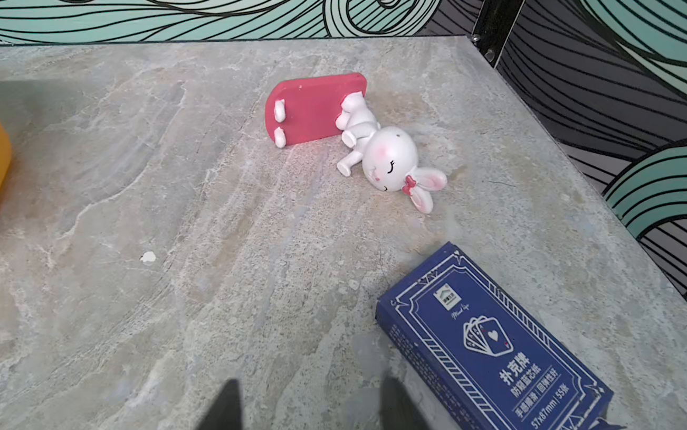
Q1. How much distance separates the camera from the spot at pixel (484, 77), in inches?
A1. 15.5 in

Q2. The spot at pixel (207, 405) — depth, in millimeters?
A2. 165 mm

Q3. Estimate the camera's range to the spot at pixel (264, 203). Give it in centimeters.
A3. 24.3 cm

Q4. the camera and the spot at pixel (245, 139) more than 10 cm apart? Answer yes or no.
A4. yes

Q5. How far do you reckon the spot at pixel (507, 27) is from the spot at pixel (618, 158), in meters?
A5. 0.211 m

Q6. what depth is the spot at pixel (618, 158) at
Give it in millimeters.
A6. 341 mm

